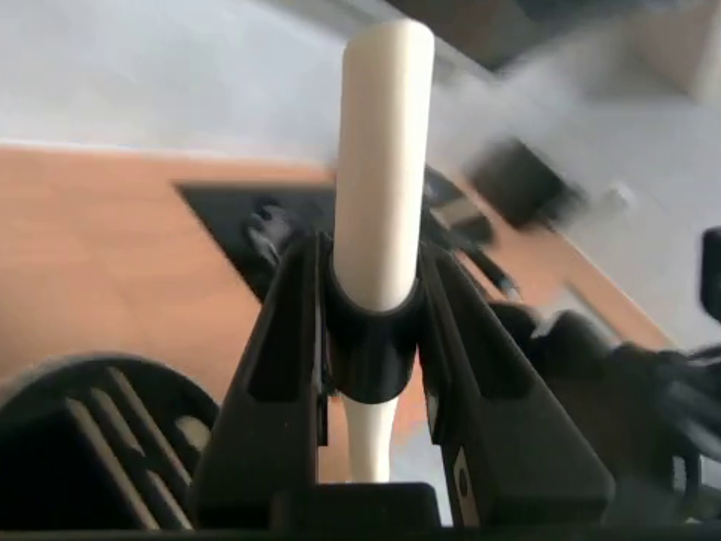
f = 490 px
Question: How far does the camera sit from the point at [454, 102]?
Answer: The point at [454, 102] sits about 1.27 m away.

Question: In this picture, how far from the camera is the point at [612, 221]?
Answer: Looks like 2.00 m.

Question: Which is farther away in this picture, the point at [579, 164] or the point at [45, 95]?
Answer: My answer is the point at [579, 164].

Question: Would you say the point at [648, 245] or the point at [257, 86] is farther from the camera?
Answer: My answer is the point at [648, 245].

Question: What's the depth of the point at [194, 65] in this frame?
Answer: The point at [194, 65] sits about 0.72 m away.

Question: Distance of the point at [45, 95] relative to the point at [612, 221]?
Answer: About 1.99 m.

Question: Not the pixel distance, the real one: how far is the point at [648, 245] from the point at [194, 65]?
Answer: Around 1.86 m, point to point.

